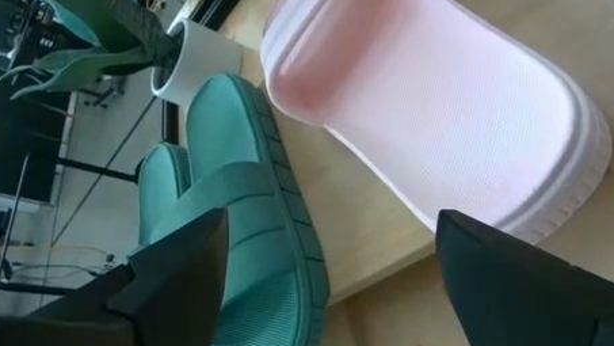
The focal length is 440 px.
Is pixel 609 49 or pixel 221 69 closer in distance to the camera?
pixel 609 49

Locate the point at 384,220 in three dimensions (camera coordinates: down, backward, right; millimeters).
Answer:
(26, -245, 42)

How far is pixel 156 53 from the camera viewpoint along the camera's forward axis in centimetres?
48.8

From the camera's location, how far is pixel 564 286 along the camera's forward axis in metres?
0.069

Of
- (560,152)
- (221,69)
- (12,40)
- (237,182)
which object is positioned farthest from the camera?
(12,40)

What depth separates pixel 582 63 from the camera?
187 millimetres

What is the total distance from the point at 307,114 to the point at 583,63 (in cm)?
16.4

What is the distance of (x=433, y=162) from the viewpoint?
20.6cm

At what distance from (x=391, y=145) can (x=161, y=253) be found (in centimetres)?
16.6

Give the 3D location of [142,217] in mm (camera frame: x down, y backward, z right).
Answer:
(43, -416, -157)

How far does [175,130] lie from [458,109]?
1.698 feet

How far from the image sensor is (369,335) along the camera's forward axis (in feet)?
0.960

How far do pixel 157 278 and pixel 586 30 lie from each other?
0.666ft

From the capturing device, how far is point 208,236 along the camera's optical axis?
88 mm

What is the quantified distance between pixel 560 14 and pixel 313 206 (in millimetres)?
172

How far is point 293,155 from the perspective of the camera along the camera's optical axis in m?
0.320

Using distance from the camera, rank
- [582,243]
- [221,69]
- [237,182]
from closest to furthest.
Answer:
[582,243] → [237,182] → [221,69]

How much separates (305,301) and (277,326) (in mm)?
23

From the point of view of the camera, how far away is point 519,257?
0.079 m

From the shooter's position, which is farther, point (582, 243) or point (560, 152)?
point (582, 243)

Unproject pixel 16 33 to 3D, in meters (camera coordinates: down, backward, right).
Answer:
(-1.346, -4.062, -2.804)

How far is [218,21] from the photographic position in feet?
2.062

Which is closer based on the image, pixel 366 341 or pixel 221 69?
pixel 366 341
